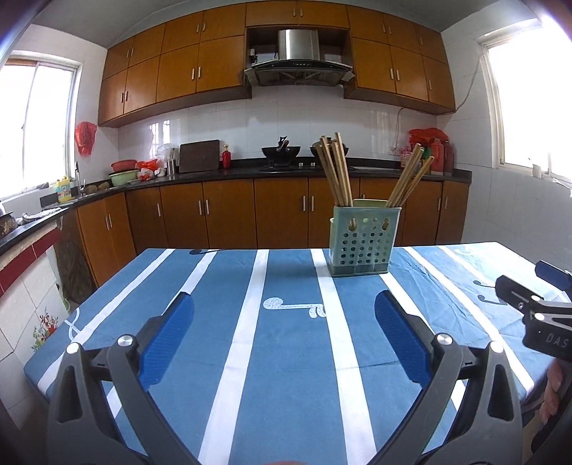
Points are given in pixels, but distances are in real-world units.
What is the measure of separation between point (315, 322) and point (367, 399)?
145 mm

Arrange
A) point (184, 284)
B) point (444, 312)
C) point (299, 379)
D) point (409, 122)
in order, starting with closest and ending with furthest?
point (299, 379) → point (444, 312) → point (184, 284) → point (409, 122)

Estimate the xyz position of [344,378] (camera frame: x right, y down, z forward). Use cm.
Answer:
(6.7, 16.4, 20.4)

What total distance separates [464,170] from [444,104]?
2.197 feet

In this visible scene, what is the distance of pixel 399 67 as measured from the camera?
4.384ft

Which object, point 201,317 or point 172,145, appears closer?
point 201,317

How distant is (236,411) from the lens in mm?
164

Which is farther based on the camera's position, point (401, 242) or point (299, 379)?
point (401, 242)

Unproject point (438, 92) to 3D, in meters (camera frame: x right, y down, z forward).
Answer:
(1.461, -1.343, 1.385)

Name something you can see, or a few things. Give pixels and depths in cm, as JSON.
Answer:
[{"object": "table", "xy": [293, 358], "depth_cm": 23.9}, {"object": "dark counter", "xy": [250, 174], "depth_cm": 147.4}, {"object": "wok", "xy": [281, 151], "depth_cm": 156.6}, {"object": "pale green utensil holder", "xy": [364, 244], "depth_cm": 40.3}, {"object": "steel range hood", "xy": [299, 59], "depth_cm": 127.0}]

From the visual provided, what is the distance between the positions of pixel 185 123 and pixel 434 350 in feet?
7.810

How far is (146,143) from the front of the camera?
1891 millimetres

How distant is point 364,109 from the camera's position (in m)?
1.813

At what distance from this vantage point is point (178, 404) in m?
0.160

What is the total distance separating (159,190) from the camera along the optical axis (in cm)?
149.0

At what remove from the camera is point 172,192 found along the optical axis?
4.912 feet

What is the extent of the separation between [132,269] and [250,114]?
6.090ft

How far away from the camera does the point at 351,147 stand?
6.362 feet
